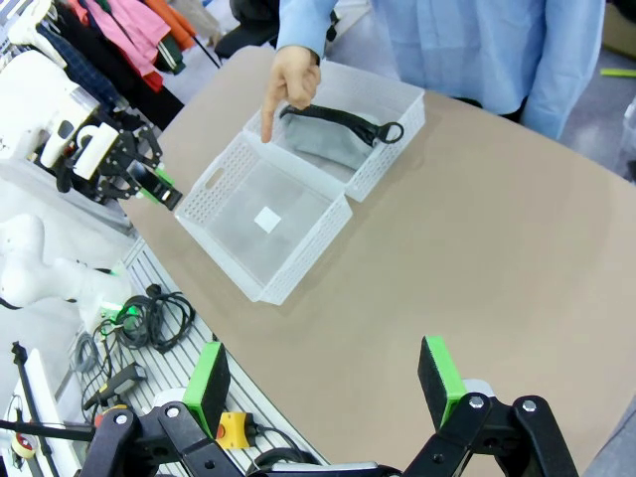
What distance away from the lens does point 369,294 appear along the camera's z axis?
0.52 m

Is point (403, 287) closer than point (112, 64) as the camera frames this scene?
Yes

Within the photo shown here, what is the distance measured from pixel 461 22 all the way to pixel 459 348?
0.49 meters

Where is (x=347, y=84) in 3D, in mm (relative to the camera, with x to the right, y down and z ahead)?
(57, -316, 665)

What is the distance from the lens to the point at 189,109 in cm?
94.8

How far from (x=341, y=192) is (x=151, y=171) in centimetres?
30.6

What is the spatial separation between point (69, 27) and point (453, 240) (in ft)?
6.26

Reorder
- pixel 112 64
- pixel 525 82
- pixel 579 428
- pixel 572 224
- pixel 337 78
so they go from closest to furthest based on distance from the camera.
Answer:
1. pixel 579 428
2. pixel 572 224
3. pixel 525 82
4. pixel 337 78
5. pixel 112 64

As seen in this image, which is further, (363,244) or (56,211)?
(56,211)

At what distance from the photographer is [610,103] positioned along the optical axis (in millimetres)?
1284

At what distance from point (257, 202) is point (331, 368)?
1.123 ft

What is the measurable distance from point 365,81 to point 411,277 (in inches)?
14.55

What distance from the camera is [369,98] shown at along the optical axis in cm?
65.1

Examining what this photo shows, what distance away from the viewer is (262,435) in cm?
63.5

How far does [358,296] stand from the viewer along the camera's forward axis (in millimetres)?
528

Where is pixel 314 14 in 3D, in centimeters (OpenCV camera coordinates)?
(-0.6, -36.1, 48.6)

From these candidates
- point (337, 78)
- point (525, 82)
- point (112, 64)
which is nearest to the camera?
point (525, 82)

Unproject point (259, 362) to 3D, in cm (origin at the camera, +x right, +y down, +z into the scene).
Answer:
(-9.4, 18.6, 55.2)

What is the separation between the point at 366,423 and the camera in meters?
0.45

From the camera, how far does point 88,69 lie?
140.2cm

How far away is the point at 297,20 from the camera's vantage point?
478 mm

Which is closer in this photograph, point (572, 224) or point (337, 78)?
point (572, 224)

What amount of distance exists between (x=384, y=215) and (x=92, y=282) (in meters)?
0.77
